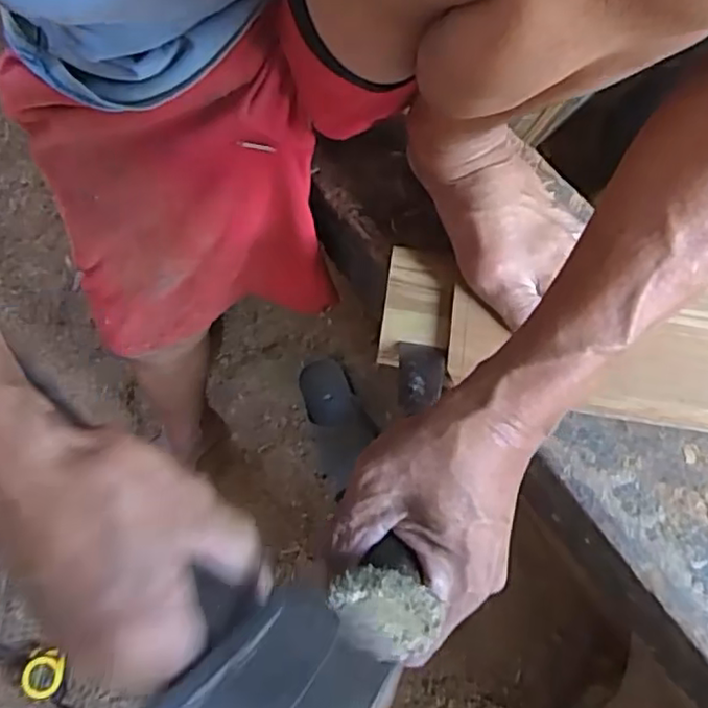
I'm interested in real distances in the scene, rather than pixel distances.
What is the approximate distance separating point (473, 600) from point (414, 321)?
0.24 m

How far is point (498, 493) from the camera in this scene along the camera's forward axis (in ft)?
1.04

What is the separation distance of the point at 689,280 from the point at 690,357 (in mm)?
205

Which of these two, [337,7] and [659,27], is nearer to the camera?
[659,27]

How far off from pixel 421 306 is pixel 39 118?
0.33 metres

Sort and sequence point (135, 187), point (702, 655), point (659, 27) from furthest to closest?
1. point (135, 187)
2. point (702, 655)
3. point (659, 27)

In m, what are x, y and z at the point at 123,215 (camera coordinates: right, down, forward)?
(-0.196, -0.118, 0.559)

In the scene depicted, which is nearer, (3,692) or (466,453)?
(466,453)

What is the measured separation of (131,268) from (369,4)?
0.41 metres

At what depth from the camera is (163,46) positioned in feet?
1.29

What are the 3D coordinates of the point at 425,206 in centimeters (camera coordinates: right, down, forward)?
(6.0, -12.5, 57.0)

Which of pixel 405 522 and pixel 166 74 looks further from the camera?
pixel 166 74

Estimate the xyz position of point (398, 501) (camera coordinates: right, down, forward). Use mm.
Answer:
(20, 68, 312)

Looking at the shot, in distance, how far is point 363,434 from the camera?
1078mm

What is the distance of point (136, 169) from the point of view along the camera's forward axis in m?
0.51

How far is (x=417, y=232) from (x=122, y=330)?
33.0cm

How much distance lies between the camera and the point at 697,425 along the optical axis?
0.49 m

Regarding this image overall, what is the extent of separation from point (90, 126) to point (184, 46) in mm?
147

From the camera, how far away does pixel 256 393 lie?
1.16 metres

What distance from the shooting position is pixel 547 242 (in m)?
0.49

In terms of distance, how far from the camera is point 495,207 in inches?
18.85

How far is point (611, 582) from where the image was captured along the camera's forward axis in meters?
1.01

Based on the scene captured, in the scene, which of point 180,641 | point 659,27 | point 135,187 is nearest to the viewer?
point 659,27
